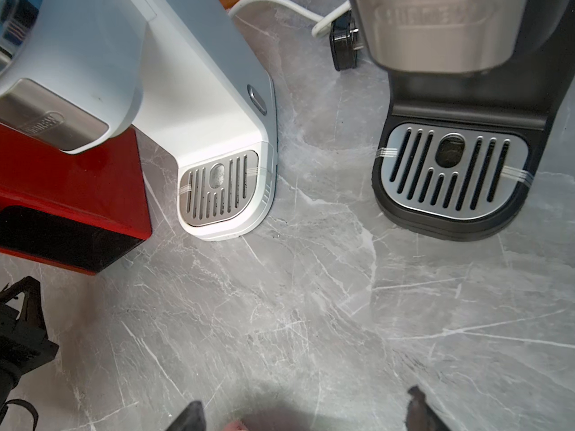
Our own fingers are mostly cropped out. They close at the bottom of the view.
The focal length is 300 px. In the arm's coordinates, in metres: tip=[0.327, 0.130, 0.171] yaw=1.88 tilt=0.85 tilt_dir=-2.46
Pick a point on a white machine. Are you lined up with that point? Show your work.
White machine: at (70, 61)
Going straight down, the gripper lands at: (386, 377)
Offset right in the picture ~ -0.125 m
Offset up in the picture ~ 0.153 m
Picture right, in the arm's axes = (cos(yaw), sin(yaw)) = (cos(1.88), sin(1.88)) = (-0.304, 0.953)
Picture up, in the arm's axes = (-sin(yaw), cos(yaw)) = (-0.953, -0.304)
Move = offset right * picture right + offset up * picture up = -0.125 * (-0.304, 0.953) + 0.153 * (-0.953, -0.304) = (-0.108, -0.166) m
Target = tip + move = (0.327, 0.130) + (-0.108, -0.166) = (0.219, -0.036) m
Distance to move = sqrt((-0.108)**2 + (-0.166)**2) = 0.198 m
Lined up (within 0.02 m)? 0.198 >= 0.02, so no
